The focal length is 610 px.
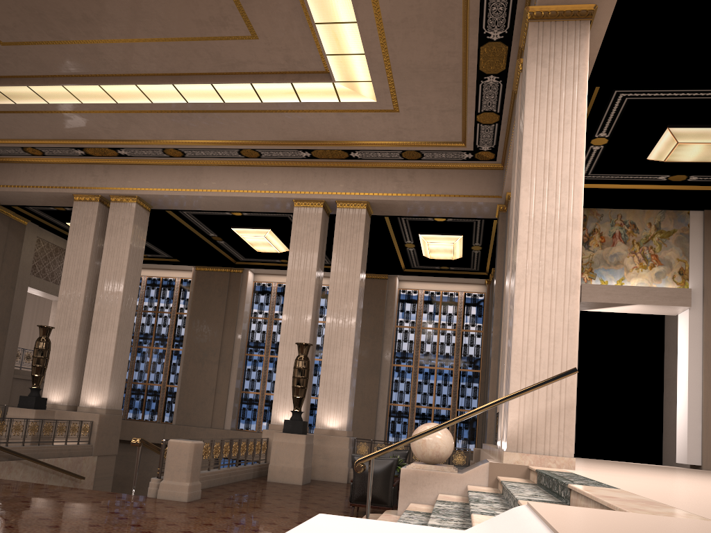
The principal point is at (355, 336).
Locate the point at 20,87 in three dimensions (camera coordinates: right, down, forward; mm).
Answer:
(-6725, -4999, 12280)

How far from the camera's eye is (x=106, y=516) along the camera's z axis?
22.0 ft

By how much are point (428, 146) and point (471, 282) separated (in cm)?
826

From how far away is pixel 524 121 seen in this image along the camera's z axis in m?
7.15

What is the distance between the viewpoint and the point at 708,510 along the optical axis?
9.97ft

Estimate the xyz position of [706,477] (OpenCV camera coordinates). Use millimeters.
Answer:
(4625, 1852, 8062)

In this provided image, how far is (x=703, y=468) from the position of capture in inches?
476

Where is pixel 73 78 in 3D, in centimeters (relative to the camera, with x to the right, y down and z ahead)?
(-551, -505, 1193)

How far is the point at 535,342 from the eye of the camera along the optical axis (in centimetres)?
674

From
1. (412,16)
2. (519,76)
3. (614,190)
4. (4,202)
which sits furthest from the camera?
(4,202)

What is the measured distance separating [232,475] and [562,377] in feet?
22.9

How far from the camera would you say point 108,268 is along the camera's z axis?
15.0 meters

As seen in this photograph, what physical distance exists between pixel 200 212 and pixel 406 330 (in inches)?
318

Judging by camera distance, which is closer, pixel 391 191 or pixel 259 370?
pixel 391 191

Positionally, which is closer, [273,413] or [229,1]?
[229,1]

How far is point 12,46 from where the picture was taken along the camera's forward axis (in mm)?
11059

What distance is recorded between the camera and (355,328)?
13.7 meters

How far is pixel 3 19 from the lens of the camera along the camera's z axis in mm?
10307

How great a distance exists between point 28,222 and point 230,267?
21.0 ft

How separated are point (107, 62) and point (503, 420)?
31.5 feet

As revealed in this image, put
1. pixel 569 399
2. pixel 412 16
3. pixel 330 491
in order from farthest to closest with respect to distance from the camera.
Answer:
pixel 330 491
pixel 412 16
pixel 569 399

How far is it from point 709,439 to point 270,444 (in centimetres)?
899

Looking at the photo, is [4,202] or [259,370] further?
[259,370]
